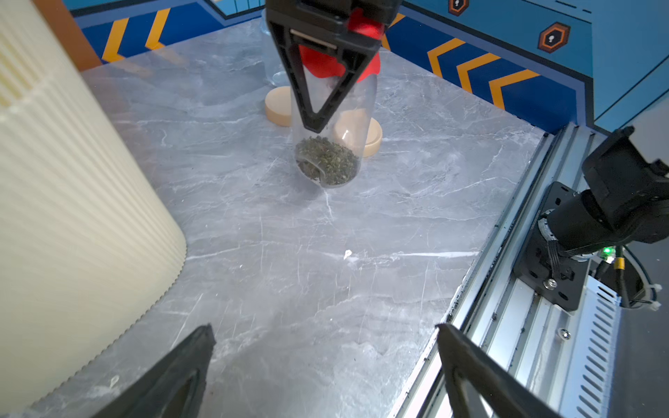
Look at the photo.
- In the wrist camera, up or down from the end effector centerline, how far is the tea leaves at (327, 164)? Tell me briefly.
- Estimate: 1.4cm up.
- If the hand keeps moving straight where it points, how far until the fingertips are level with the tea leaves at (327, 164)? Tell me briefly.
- 17.1cm more.
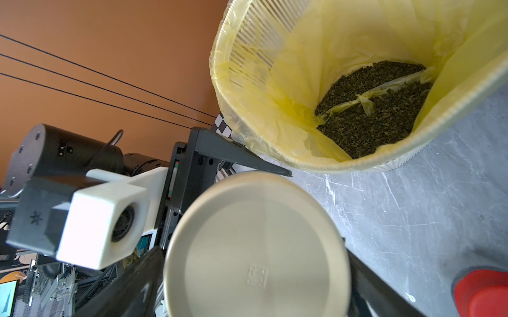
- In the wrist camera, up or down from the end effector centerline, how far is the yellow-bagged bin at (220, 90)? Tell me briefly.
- Estimate: 5.7cm up.
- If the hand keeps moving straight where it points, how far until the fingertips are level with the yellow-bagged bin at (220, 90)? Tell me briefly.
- 15.9cm more.
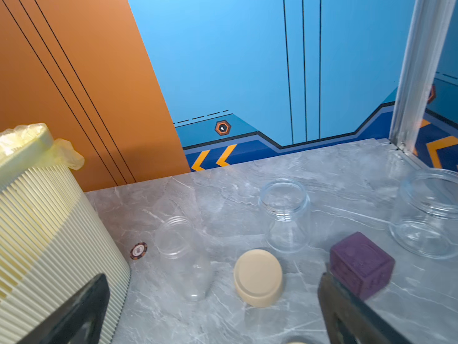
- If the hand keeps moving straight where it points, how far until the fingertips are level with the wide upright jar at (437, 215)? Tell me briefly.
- 16.2cm more.
